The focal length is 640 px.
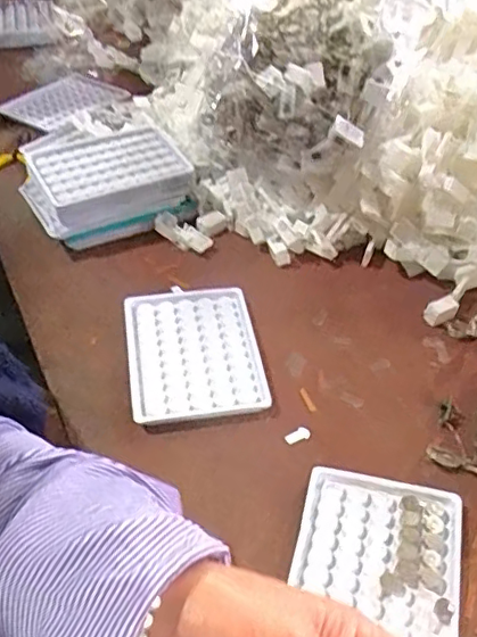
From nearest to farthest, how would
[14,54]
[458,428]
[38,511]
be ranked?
[38,511] → [458,428] → [14,54]

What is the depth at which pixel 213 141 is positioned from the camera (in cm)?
63.9

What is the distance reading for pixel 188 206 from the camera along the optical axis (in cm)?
63.6

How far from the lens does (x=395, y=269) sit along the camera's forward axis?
572 mm

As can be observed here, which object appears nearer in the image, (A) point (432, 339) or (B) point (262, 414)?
(B) point (262, 414)

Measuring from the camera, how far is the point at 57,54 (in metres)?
0.95

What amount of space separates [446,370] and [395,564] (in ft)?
0.57

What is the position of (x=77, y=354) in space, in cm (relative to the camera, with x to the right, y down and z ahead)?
(-12.3, 2.8, 49.4)

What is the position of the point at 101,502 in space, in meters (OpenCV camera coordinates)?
(-0.059, 0.080, 0.274)

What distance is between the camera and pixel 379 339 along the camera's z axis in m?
0.51

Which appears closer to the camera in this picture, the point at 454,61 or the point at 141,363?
the point at 141,363

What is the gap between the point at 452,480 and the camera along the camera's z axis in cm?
40.6

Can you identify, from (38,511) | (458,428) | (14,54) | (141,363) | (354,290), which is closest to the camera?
(38,511)

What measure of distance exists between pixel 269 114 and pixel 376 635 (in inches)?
17.21

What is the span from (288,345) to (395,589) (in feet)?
0.70

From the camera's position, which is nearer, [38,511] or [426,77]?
[38,511]

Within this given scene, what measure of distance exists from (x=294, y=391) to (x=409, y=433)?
0.291 feet

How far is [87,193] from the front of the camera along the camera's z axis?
583mm

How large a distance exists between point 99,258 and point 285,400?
23.3 centimetres

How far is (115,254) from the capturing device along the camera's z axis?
0.59 m

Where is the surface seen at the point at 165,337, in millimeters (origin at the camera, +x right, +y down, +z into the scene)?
(-56, 15, 497)

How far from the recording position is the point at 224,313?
0.52 m

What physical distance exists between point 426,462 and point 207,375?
0.17 m
